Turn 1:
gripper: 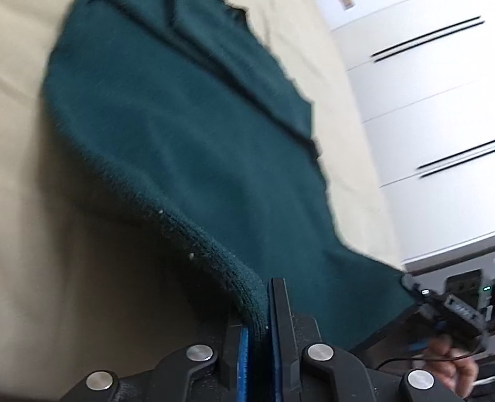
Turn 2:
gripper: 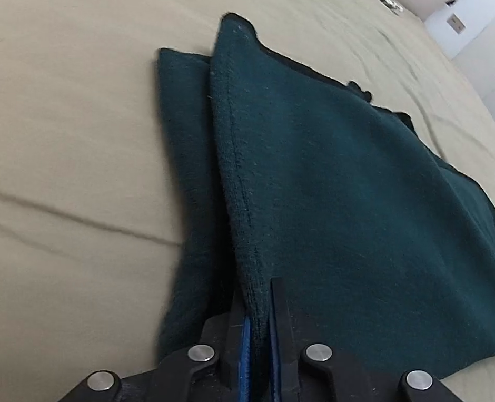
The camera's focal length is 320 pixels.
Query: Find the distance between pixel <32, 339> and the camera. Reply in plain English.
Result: The distance from the camera to pixel <32, 339> is 7.7 centimetres.
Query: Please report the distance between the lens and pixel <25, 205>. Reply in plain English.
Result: Pixel <25, 205> is at a depth of 9.7 centimetres.
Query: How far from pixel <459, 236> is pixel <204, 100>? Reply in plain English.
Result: The Euclidean distance from pixel <204, 100> to pixel <459, 236> measures 23.9 centimetres.
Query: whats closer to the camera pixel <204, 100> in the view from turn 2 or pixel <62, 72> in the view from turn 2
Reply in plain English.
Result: Comparing pixel <204, 100> in the view from turn 2 with pixel <62, 72> in the view from turn 2, the nearer to the camera is pixel <62, 72> in the view from turn 2.
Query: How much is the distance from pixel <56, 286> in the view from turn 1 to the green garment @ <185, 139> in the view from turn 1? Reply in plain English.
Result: The distance of pixel <56, 286> in the view from turn 1 from the green garment @ <185, 139> in the view from turn 1 is about 14.9 centimetres.
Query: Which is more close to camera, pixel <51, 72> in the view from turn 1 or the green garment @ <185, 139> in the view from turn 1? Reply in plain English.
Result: Out of pixel <51, 72> in the view from turn 1 and the green garment @ <185, 139> in the view from turn 1, closest to the camera is pixel <51, 72> in the view from turn 1.
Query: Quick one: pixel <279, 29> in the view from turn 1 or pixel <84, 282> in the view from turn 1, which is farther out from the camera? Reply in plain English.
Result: As for pixel <84, 282> in the view from turn 1 and pixel <279, 29> in the view from turn 1, the farther away is pixel <279, 29> in the view from turn 1.
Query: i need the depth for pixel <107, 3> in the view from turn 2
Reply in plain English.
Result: Pixel <107, 3> in the view from turn 2 sits 18.1 centimetres from the camera.
